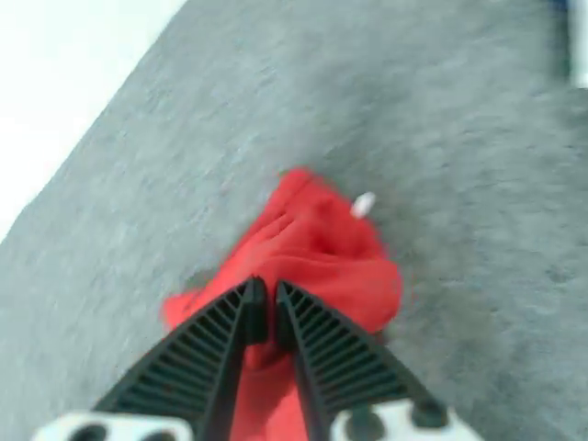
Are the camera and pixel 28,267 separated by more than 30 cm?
yes
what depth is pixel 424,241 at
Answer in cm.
31.3
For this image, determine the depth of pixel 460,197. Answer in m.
0.311
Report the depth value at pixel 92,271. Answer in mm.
405
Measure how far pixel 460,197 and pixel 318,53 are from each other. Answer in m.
0.177
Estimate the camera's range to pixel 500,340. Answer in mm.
286
